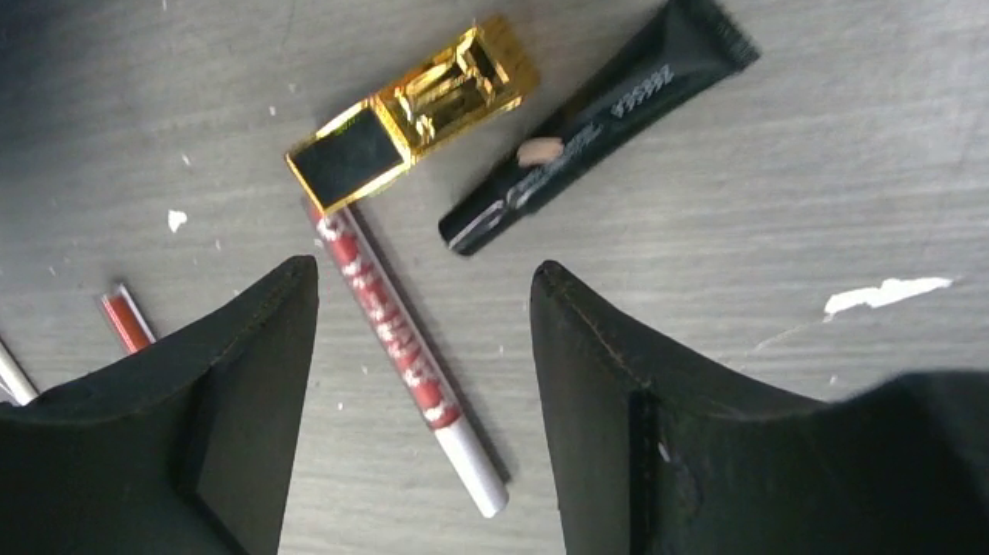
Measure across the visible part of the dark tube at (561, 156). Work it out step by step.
Real size: about 9.6 cm
Opposite edges: (452, 250), (727, 15)
Size in the image = sqrt((727 - 452)^2 + (250 - 15)^2) = 362 px
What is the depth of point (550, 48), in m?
0.185
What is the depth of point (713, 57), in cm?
15.7
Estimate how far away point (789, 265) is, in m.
0.183
